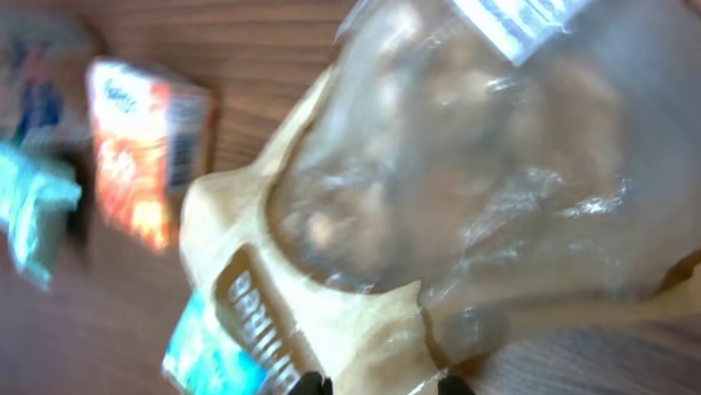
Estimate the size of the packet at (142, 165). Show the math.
Actual size ≈ 7.8 cm
Edge pixels: (136, 236), (152, 71)
Apparent size = sqrt((152 - 136)^2 + (236 - 71)^2) = 166 px
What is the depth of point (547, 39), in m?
0.13
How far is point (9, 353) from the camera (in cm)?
38.7
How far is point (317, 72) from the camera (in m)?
0.17
